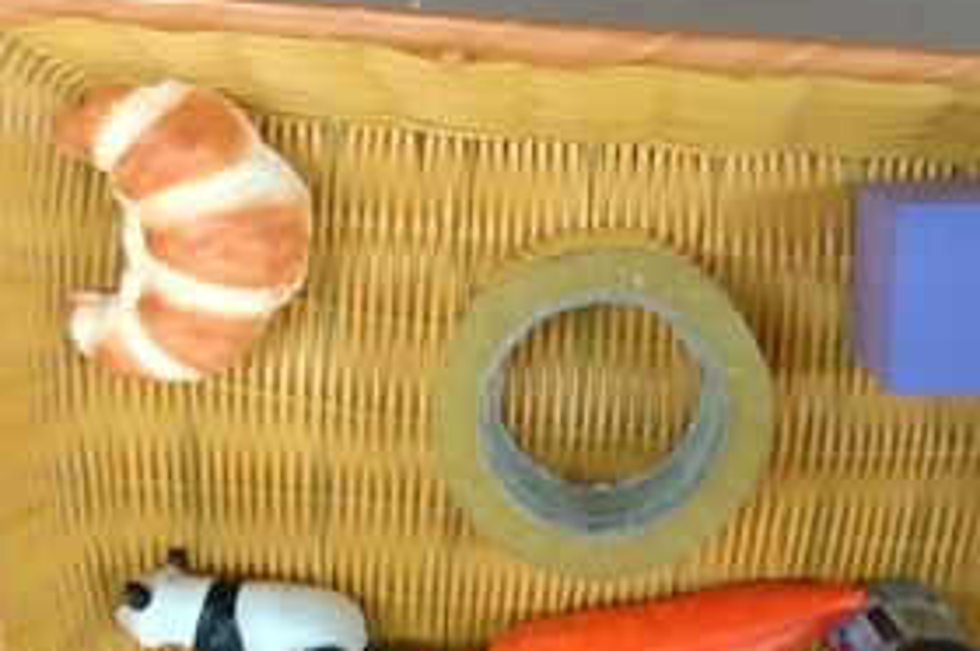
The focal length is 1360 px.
Input: How much is the width of the tape? No need to be exact.
Output: 11 cm
Input: Calculate the distance from the tape located at [568, 526] to the croissant located at [218, 218]. No need to be exact.
Output: 15 cm
Input: Tell me the distance from the camera to the tape. No need to be exact.
Output: 46 cm
